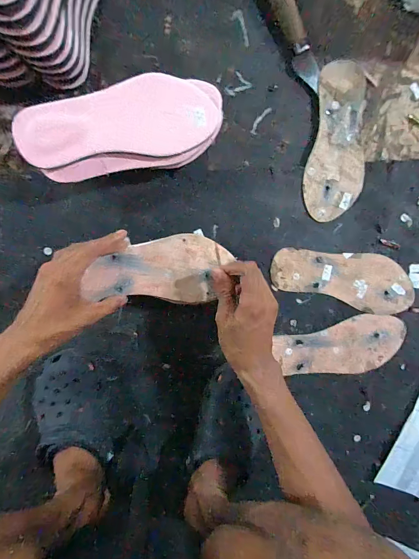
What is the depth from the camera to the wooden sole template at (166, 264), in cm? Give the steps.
Edge pixels: (99, 257), (233, 261)
True span parallel to the image plane ≈ 18.5 cm
Span in pixels = sqrt((233 - 99)^2 + (261 - 257)^2) = 134 px
Focal length ≈ 300 px
Distance from the camera = focal length * true span / span in pixels = 300 * 18.5 / 134 = 41.4 cm
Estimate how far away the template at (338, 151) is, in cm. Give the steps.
Edge pixels: (351, 60), (325, 222)
True span parallel to the image plane ≈ 24.9 cm
Span in pixels = sqrt((351 - 325)^2 + (222 - 60)^2) = 164 px
Distance from the camera = focal length * true span / span in pixels = 300 * 24.9 / 164 = 45.5 cm
